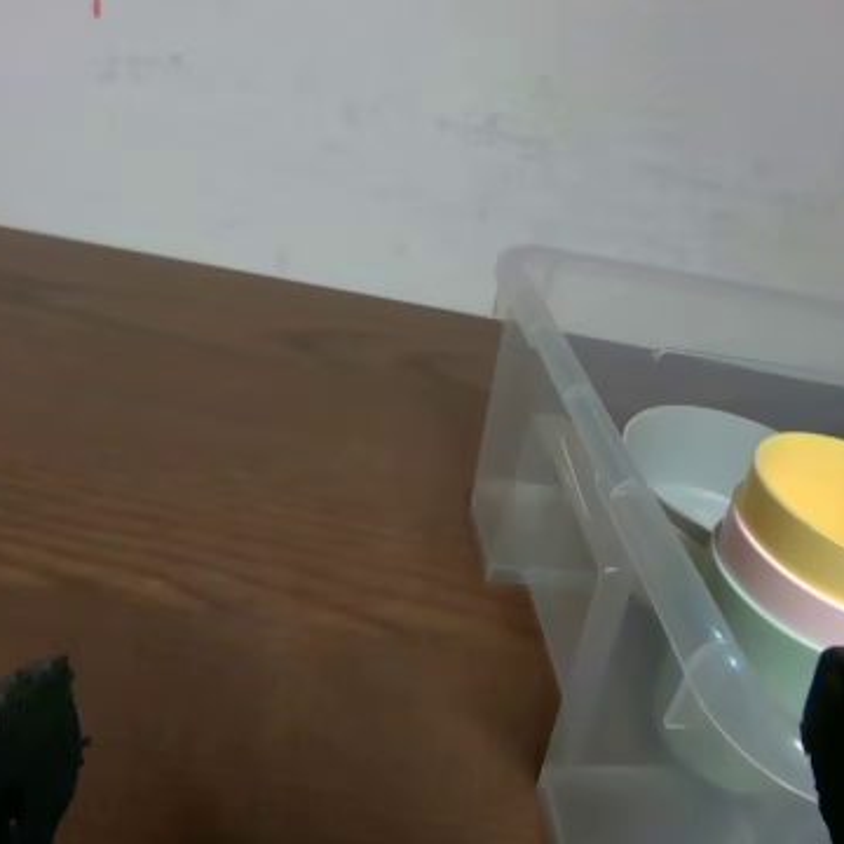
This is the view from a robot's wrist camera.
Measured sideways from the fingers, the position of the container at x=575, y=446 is 4.8 cm to the right.
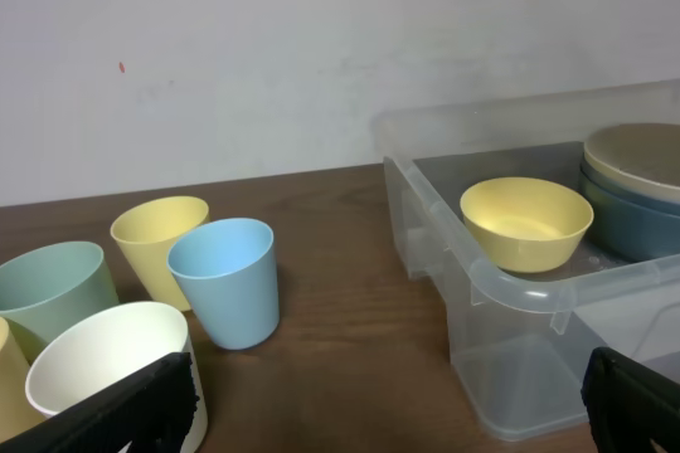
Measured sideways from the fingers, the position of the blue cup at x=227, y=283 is 10.4 cm to the left.
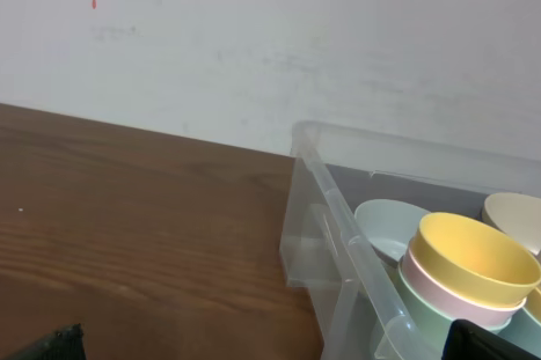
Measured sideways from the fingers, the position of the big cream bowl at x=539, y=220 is 31.1 cm to the right.
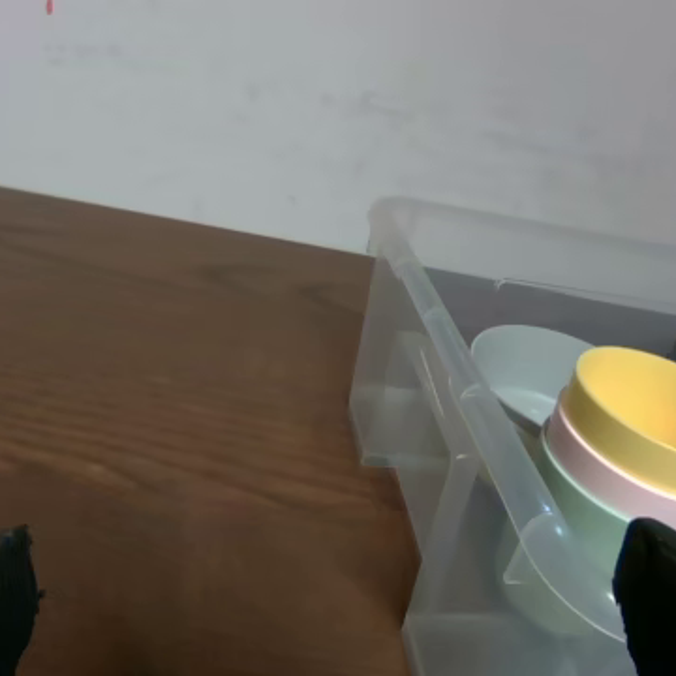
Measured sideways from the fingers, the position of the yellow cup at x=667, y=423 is 14.4 cm to the right.
